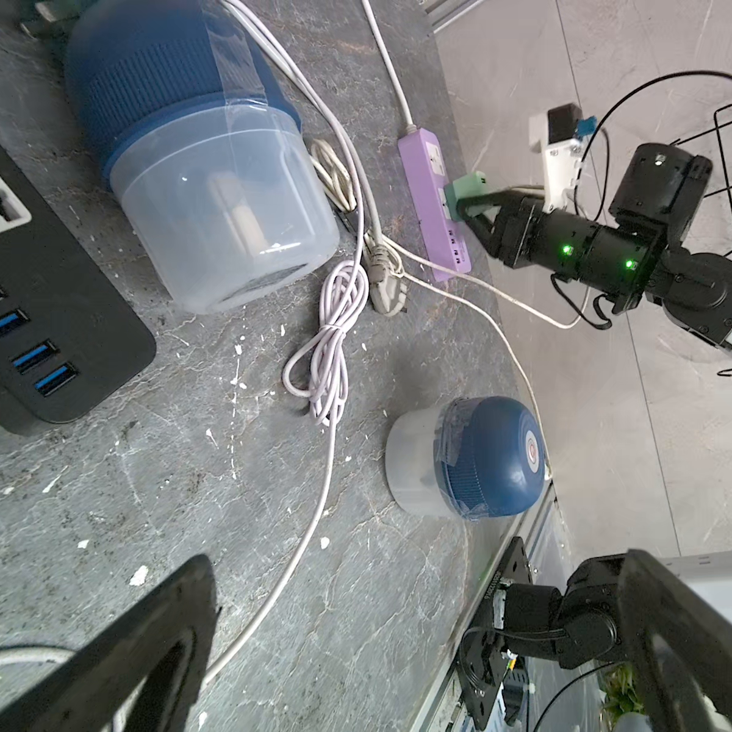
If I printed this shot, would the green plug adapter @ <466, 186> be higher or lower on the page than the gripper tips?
higher

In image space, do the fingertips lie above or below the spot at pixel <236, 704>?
above

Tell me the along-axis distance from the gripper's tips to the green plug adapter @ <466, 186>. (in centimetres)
42.2

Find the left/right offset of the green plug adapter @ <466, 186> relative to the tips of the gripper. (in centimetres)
right by 5.3

